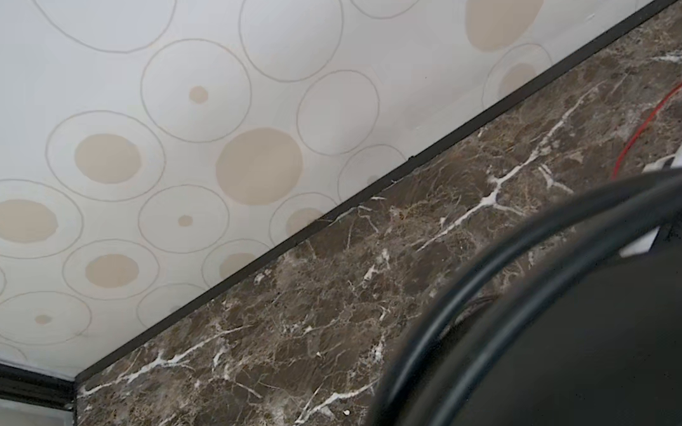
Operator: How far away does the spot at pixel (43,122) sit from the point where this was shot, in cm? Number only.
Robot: 41.2
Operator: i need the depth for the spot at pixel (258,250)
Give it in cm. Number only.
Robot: 61.0
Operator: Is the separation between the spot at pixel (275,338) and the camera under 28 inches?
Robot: yes
